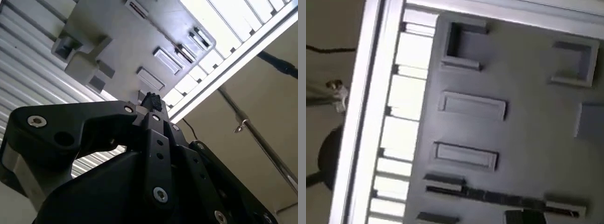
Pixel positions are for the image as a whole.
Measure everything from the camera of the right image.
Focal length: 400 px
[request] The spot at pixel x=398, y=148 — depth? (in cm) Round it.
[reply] 38
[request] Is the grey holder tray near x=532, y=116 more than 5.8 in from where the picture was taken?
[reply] yep
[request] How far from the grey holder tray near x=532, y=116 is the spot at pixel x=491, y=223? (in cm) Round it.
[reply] 10
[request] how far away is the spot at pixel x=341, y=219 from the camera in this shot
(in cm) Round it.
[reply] 38
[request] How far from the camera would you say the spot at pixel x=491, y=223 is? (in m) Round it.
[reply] 0.36
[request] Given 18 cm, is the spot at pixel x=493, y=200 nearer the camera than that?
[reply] nope
